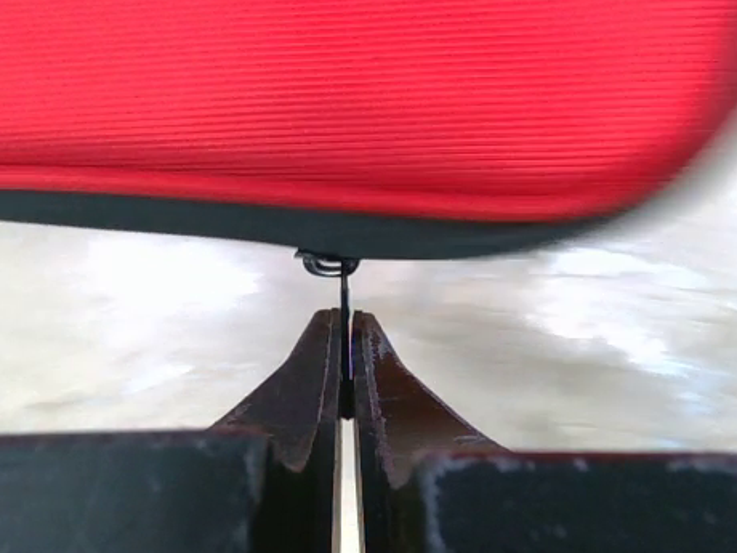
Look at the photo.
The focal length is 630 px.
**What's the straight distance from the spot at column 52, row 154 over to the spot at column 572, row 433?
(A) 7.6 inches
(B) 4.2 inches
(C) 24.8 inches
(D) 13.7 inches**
(A) 7.6 inches

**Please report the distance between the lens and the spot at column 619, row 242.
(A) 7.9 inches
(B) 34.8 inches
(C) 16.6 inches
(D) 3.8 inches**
(A) 7.9 inches

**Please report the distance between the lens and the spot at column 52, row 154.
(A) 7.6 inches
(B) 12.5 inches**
(A) 7.6 inches

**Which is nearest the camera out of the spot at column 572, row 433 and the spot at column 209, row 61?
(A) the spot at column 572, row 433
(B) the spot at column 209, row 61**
(B) the spot at column 209, row 61

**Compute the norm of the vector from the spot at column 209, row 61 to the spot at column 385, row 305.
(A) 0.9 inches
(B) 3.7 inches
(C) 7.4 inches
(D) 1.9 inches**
(B) 3.7 inches

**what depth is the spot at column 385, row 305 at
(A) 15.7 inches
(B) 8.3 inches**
(B) 8.3 inches

